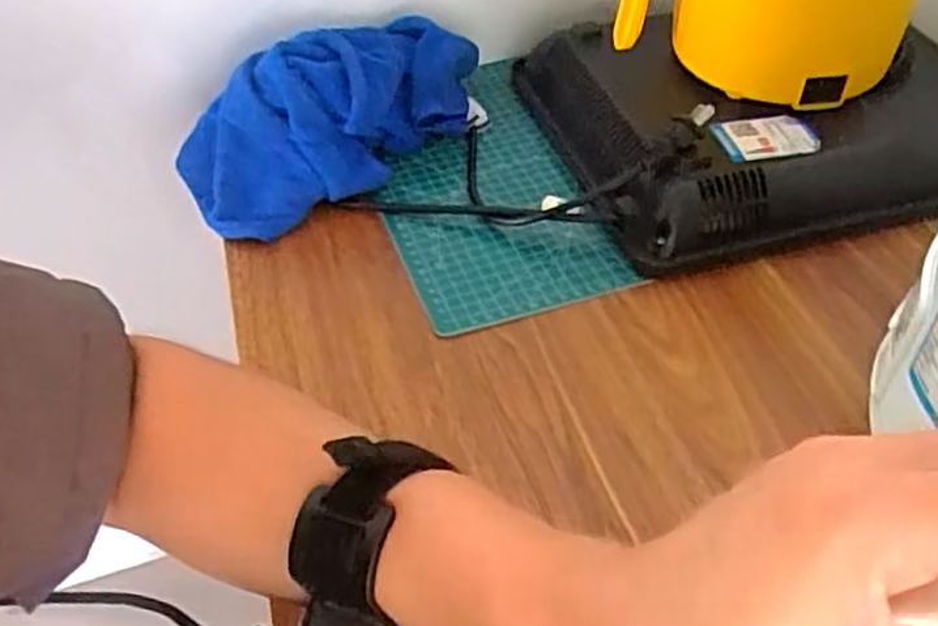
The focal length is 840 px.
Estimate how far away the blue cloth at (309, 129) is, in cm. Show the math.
Opposite edges: (184, 184), (473, 43)
Real size ≈ 23.5 cm
Apparent size = √((473 - 184)² + (184 - 43)²) = 322 px
Depth = focal length × real size / apparent size = 840 × 23.5 / 322 = 61.3 cm
